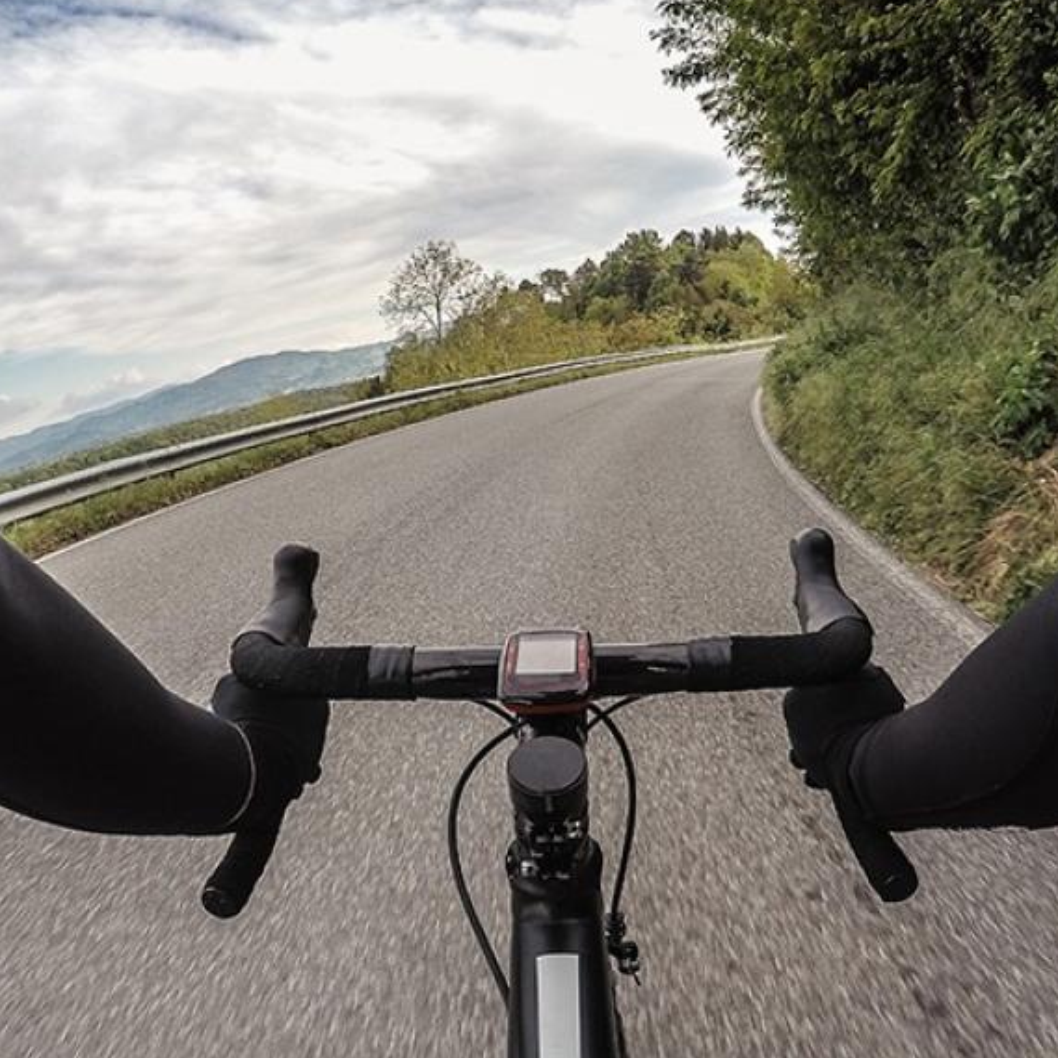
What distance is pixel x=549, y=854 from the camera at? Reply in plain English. From where the picture was taken, pixel x=549, y=854 is about 699 mm away.
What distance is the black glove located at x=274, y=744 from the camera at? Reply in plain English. From where the picture was taken, the black glove located at x=274, y=744 is about 755 mm away.
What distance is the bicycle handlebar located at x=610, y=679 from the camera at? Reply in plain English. From where the picture was taken, the bicycle handlebar located at x=610, y=679 is about 715 mm away.
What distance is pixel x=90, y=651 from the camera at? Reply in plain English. From where the picture was taken, pixel x=90, y=651 is about 670 mm away.
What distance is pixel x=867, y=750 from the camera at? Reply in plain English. From where the picture was taken, pixel x=867, y=750 is about 720 mm away.
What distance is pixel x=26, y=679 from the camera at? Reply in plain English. From where the picture was taken, pixel x=26, y=679 is about 622 mm away.
